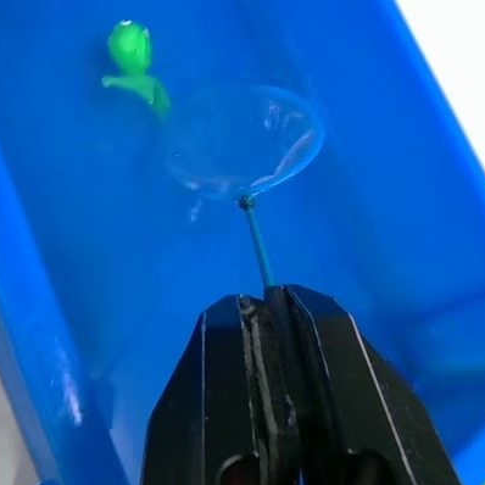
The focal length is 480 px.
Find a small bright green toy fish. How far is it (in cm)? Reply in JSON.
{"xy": [128, 39], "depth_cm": 18.2}
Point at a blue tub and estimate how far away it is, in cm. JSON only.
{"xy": [66, 344], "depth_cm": 9.5}
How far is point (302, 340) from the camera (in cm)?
7.3
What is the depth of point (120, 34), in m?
0.18
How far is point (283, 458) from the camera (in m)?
0.06
